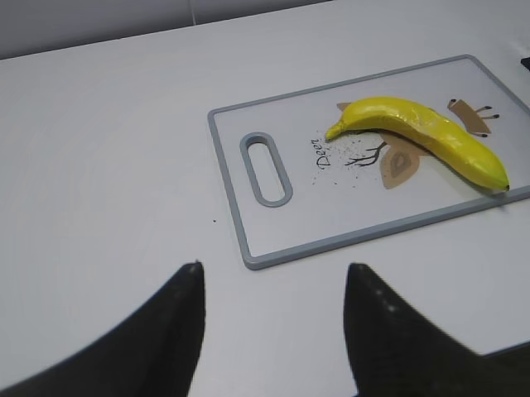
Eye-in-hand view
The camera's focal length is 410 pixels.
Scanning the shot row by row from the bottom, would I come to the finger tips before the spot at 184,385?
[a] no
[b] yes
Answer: [a]
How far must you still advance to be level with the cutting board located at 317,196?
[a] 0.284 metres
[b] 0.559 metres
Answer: [a]
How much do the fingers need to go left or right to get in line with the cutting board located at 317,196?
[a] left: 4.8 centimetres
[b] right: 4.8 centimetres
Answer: [b]
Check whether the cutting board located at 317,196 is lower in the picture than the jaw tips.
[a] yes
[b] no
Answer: [b]
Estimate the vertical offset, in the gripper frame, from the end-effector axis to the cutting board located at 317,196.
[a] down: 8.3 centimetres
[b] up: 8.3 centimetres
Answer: [a]
